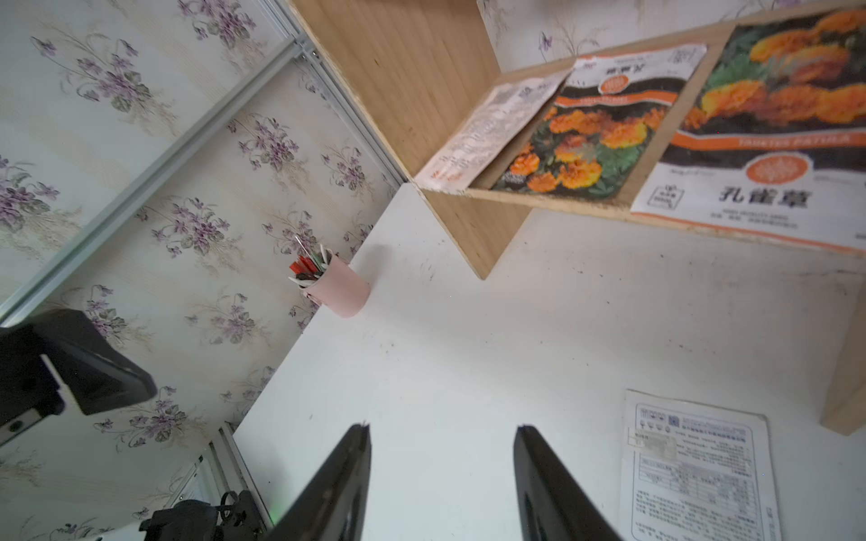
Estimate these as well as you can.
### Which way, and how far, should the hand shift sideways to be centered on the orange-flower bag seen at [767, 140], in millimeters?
191 to the right

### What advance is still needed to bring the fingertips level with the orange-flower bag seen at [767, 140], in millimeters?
127

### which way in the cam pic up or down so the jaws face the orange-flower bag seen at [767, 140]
up

